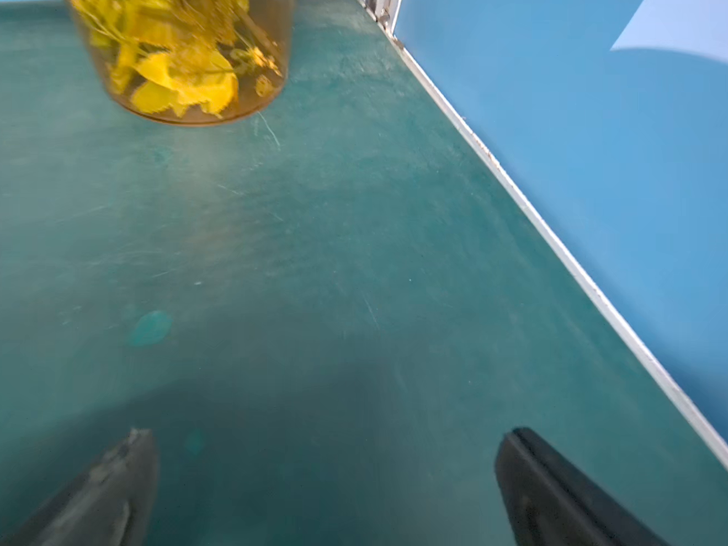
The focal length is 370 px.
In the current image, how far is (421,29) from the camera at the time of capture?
0.39 metres

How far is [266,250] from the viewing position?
0.21m

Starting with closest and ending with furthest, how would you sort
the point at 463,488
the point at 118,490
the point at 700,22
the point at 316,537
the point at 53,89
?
the point at 118,490
the point at 316,537
the point at 463,488
the point at 700,22
the point at 53,89

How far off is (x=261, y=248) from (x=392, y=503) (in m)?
0.13

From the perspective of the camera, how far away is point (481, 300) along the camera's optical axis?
0.742 feet

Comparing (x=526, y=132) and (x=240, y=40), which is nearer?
(x=240, y=40)

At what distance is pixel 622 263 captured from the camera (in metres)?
0.26

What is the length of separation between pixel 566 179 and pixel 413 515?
23.4 centimetres

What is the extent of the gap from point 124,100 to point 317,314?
19.6 cm

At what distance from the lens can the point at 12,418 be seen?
0.14 metres

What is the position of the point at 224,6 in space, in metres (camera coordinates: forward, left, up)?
(0.208, 0.084, 0.151)

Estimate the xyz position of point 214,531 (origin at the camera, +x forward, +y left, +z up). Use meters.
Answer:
(0.140, 0.057, -0.092)

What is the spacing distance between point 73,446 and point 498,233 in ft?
0.84

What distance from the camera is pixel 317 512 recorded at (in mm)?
152

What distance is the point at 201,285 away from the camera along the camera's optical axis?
0.615ft

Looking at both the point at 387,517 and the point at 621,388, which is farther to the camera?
the point at 621,388

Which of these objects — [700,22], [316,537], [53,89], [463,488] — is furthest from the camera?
[53,89]

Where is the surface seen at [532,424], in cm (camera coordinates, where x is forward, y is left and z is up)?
(19.4, -7.9, -6.7)

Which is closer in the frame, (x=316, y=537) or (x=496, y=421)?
(x=316, y=537)

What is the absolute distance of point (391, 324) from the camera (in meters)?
0.20

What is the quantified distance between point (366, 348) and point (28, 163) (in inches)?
8.95

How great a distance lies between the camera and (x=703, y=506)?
0.20m

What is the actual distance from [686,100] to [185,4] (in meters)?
0.28
